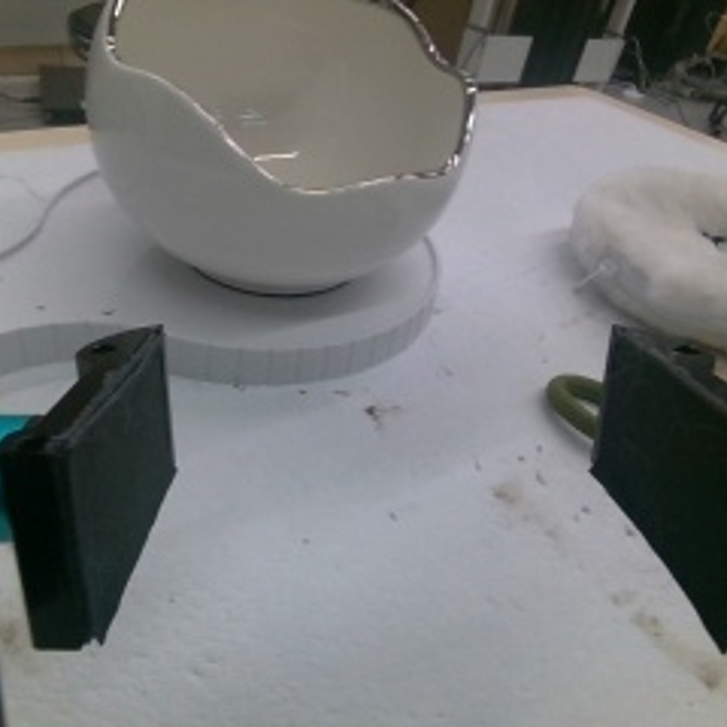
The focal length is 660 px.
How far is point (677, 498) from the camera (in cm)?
8.7
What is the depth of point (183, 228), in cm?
21.4
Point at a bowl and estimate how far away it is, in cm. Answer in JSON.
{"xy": [283, 143], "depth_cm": 28.4}
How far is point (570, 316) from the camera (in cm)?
29.9
